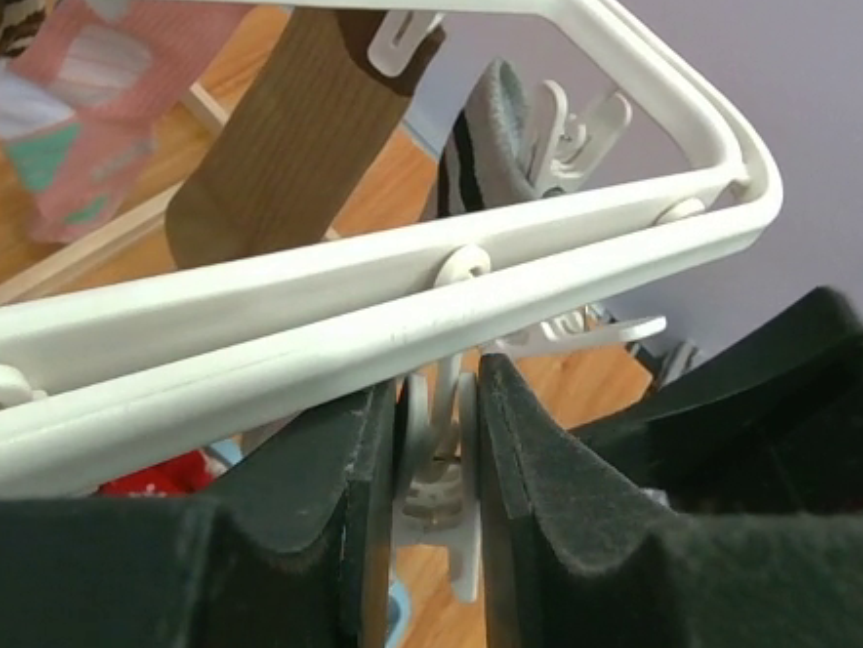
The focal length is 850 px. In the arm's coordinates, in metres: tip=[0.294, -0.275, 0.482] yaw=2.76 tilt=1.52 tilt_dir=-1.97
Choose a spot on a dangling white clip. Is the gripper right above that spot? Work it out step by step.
Dangling white clip: at (395, 41)
Going straight down, the gripper lands at: (438, 361)
Error right in the image ≈ -0.002 m
Error up in the image ≈ 0.120 m
Image right, in the arm's axes = (cos(yaw), sin(yaw)) = (cos(2.76), sin(2.76)) = (-0.928, 0.372)
Image up, in the arm's axes = (-sin(yaw), cos(yaw)) = (-0.372, -0.928)
Move = error right × image right + error up × image up = -0.002 × (-0.928, 0.372) + 0.120 × (-0.372, -0.928) = (-0.043, -0.112) m
Goal = tip + move = (0.294, -0.275) + (-0.043, -0.112) = (0.251, -0.387) m
Length of the move = √((-0.043)² + (-0.112)²) = 0.120 m
Lined up (within 0.02 m)? 0.120 ≥ 0.02, so no
